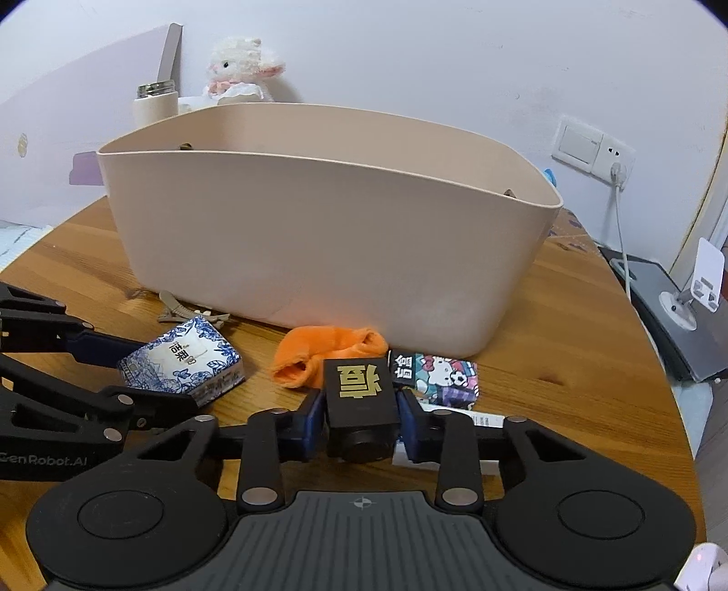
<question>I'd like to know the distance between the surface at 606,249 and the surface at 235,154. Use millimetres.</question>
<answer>Approximately 672 mm.</answer>
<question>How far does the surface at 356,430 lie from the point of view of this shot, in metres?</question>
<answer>Somewhere near 0.128 m.</answer>
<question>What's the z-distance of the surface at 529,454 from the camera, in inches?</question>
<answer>Approximately 2.7 in.</answer>
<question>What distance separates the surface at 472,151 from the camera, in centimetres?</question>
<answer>28.2 cm, roughly.</answer>
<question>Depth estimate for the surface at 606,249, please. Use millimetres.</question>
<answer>The surface at 606,249 sits about 535 mm away.</answer>
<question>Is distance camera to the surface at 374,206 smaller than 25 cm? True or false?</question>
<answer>True</answer>
